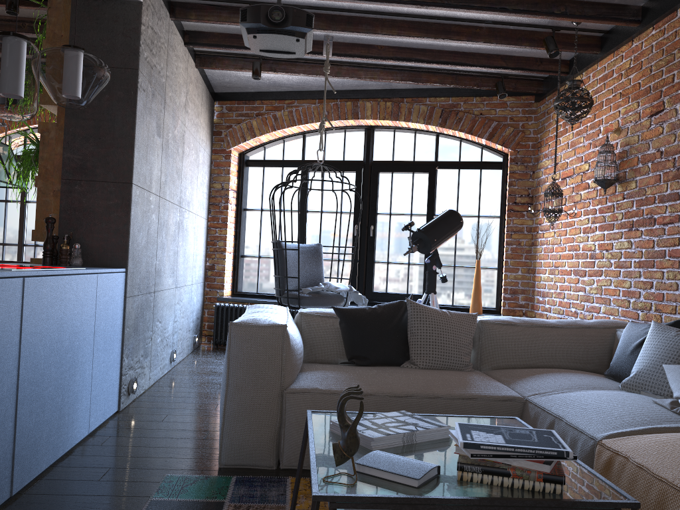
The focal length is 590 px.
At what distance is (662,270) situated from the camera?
359 cm

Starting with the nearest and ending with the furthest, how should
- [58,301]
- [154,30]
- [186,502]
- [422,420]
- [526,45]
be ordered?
[422,420]
[186,502]
[58,301]
[154,30]
[526,45]

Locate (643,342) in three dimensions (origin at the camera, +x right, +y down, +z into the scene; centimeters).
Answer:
(150, 41, 292)

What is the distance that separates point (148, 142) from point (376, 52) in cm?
206

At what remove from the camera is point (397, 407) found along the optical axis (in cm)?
264

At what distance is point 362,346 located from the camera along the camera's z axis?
3149 millimetres

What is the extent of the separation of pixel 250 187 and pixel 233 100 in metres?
38.1

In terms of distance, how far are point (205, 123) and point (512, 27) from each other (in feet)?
10.0

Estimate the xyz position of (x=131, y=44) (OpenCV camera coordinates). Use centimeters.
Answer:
(-122, -126, 346)

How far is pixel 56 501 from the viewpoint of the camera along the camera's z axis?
2168 mm

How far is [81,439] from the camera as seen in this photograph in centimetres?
285

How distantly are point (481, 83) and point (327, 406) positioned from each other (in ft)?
12.5

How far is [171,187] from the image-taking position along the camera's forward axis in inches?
177

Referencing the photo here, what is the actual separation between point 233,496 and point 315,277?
2.70 m

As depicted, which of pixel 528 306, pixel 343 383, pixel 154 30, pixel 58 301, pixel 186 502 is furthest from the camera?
pixel 528 306

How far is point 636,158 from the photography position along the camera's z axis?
3919mm

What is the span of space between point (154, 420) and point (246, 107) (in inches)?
155

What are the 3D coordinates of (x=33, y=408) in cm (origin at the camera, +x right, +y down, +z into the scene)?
(-120, 59, 230)

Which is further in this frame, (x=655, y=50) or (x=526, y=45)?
(x=526, y=45)

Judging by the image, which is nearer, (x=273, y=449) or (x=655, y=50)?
(x=273, y=449)

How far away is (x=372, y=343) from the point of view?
3149 millimetres

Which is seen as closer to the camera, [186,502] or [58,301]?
[186,502]

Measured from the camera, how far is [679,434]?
2021 mm
